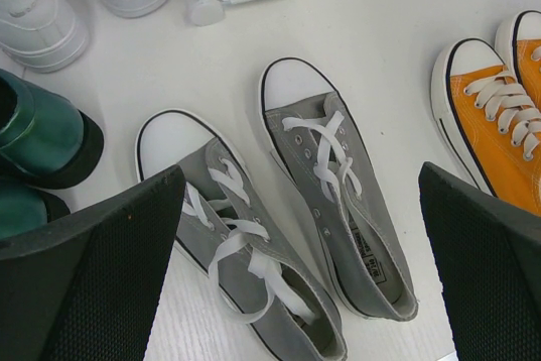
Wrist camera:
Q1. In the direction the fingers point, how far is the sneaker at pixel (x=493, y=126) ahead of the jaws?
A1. Still 157 mm.

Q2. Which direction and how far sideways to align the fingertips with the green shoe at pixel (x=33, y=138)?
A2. My estimate is 199 mm to the left.

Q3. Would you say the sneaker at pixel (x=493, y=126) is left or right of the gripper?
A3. From what I can see, right.

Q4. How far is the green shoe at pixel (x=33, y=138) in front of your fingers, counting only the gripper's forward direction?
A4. 97 mm from the fingertips.

